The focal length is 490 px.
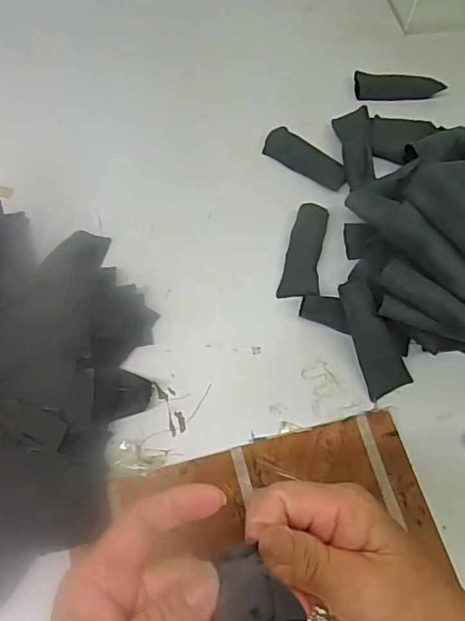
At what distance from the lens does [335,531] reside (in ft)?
0.731

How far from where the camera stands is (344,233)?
51.4 centimetres

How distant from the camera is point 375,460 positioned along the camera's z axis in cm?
40.1

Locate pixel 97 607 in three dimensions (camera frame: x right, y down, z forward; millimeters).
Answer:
(-54, 120, 198)

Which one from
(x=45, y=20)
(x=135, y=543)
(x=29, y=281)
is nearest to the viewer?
(x=135, y=543)

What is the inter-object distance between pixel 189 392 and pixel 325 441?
123mm

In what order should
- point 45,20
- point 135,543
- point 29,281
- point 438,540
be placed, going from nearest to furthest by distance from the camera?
point 135,543, point 438,540, point 29,281, point 45,20

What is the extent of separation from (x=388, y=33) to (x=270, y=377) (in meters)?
0.525

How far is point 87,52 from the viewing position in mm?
626

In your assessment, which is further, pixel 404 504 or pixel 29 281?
pixel 29 281

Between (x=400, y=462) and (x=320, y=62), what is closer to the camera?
(x=400, y=462)

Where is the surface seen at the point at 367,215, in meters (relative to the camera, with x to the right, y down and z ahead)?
(0.125, -0.088, 0.456)

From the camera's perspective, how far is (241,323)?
1.535 ft

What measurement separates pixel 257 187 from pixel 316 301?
164 millimetres

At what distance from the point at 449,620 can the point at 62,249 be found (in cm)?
41.8

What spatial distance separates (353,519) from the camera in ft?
0.721

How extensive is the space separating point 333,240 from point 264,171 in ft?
0.383

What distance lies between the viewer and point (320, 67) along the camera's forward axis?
0.643m

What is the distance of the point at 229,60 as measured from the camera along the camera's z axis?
64.8 cm

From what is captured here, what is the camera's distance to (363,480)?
1.293 feet

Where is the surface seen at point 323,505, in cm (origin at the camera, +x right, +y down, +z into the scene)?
(4.1, 8.9, 22.5)

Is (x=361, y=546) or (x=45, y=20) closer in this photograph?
(x=361, y=546)

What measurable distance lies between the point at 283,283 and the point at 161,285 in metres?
0.119
